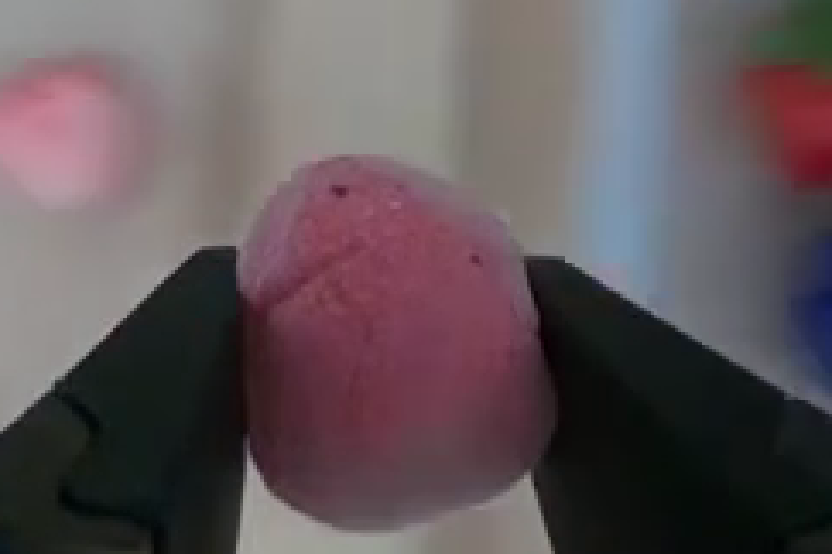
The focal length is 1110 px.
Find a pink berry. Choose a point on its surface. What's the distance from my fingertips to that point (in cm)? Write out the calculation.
Where the fingertips would meet: at (403, 316), depth ~ 11.0 cm
Pink berry: at (378, 336), depth ~ 8.9 cm
Ahead = object depth - fingertip depth = 8.9 - 11.0 = -2.1 cm
Right of the fingertips ~ -0.4 cm
Down from the fingertips ~ -0.2 cm
Total distance = sqrt(ahead**2 + right**2 + down**2) = sqrt((-2.1)**2 + (-0.4)**2 + (-0.2)**2) = 2.1 cm
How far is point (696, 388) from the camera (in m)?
0.075
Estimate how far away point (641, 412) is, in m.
0.075
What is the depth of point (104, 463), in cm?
6.6
